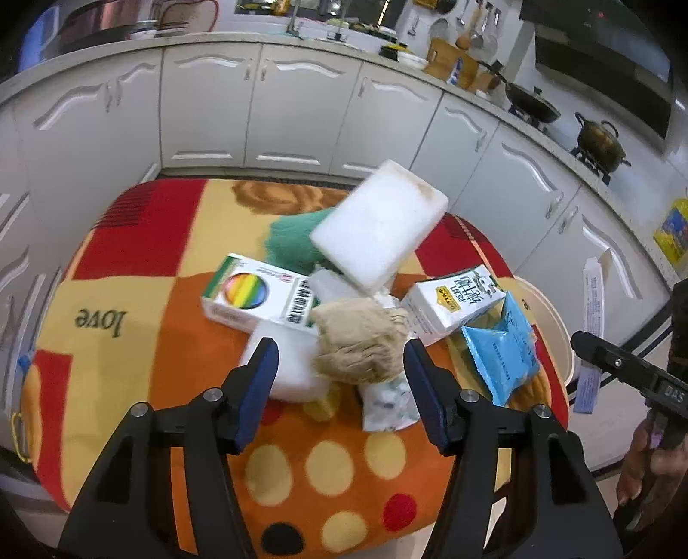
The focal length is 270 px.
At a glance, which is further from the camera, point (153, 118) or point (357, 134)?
point (357, 134)

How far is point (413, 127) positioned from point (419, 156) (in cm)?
17.4

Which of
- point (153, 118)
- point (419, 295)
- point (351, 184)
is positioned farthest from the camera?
point (351, 184)

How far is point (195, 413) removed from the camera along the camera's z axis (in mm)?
64

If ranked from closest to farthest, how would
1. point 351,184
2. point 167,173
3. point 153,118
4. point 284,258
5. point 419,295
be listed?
point 419,295 → point 284,258 → point 153,118 → point 167,173 → point 351,184

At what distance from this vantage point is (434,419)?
7.3 cm

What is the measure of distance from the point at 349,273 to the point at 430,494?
0.174 m

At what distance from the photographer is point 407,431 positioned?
17.2cm

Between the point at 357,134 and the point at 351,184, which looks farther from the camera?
the point at 351,184

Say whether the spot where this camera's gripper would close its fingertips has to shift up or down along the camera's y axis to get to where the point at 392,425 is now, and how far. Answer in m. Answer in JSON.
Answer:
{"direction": "down", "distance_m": 0.057}

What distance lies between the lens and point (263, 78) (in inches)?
34.52

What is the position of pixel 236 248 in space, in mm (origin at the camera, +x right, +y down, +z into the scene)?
(-103, -34, 249)

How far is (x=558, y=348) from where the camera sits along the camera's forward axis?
1.397 feet

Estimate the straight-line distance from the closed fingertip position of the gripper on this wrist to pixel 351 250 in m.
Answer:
0.072

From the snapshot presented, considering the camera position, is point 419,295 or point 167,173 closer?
point 419,295

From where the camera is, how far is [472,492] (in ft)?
0.132

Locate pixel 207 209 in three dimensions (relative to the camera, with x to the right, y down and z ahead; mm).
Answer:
(-156, -86, 277)

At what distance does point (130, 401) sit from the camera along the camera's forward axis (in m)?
0.130

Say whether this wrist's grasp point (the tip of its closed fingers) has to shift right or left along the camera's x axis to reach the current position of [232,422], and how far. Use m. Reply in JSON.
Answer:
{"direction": "left", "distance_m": 0.032}

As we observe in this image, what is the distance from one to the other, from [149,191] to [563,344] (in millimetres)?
797

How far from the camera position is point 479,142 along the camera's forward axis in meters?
0.906

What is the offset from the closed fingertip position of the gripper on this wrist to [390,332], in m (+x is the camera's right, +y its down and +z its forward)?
(0.026, -0.009, 0.004)

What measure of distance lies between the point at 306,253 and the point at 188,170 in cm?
129.4

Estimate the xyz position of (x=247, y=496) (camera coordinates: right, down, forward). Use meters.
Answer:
(-0.057, 0.131, 0.116)

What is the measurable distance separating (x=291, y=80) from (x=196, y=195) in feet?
3.296

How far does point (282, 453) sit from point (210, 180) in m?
0.335

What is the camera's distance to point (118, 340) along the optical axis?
0.502 ft
